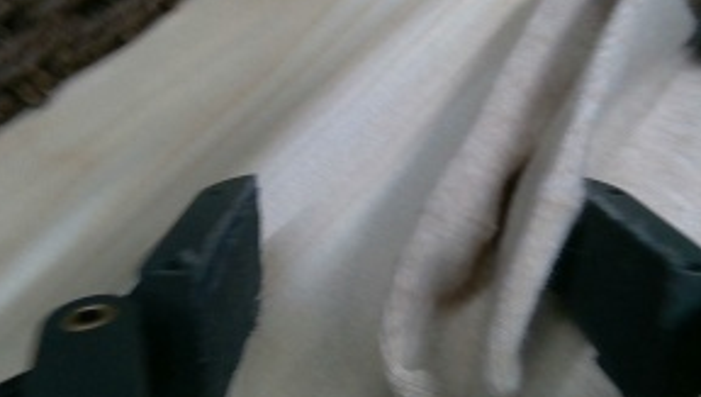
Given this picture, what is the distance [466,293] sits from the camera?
3.66 inches

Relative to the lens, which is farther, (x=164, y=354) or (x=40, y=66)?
(x=40, y=66)

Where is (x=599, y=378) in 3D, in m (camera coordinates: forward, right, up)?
(0.086, 0.041, -0.029)

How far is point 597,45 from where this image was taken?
98 millimetres

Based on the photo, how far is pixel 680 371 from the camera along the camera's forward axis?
0.067 m

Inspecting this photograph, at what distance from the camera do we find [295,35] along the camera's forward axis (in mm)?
135

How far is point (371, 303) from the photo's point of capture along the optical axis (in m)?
0.110

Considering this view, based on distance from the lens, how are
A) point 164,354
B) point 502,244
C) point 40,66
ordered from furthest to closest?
point 40,66, point 502,244, point 164,354

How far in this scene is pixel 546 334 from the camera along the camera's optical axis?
9.0cm

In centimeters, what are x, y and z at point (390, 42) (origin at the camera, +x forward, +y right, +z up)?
(13.5, 1.0, 4.0)

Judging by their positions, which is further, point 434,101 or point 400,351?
point 434,101

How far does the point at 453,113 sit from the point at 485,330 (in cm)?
5.9

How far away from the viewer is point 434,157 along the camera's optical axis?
0.404 feet

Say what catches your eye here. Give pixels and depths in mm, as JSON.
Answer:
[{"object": "sock", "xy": [478, 254], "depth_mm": 94}]

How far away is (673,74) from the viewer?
111mm

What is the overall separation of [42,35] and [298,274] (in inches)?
2.92

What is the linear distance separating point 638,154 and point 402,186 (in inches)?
1.91

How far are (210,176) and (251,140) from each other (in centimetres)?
1.3
